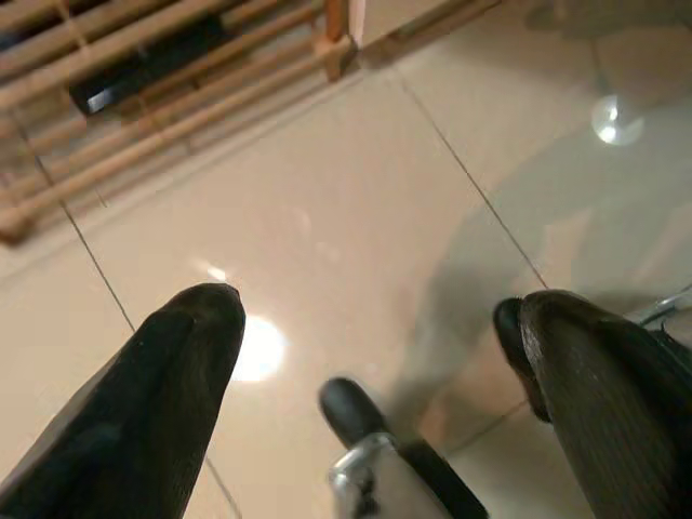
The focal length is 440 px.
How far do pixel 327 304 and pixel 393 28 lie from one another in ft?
1.454

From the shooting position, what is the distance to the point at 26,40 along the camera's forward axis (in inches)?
15.70

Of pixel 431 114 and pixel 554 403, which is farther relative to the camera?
pixel 431 114

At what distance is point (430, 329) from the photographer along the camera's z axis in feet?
2.194

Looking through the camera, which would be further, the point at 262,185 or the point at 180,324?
the point at 262,185

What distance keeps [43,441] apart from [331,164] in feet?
2.150

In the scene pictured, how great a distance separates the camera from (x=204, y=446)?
0.273 feet

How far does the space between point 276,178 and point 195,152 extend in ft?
0.415

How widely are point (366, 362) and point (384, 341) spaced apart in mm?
42

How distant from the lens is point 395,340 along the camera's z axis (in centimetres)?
66.3

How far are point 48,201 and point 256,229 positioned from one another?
302mm

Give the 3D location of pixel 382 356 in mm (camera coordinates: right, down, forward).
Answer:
(49, 146, 660)

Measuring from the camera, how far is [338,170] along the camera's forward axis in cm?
69.1

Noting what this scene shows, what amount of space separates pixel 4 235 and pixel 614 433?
30.58 inches

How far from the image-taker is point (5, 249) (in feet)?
2.076

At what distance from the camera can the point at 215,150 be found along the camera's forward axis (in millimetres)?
670

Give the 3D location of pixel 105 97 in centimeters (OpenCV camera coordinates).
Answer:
(-29.5, -19.4, 53.0)

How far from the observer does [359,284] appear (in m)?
0.672

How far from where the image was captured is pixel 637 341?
0.069 metres

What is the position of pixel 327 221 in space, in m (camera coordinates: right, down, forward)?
(-0.035, -0.058, 0.683)
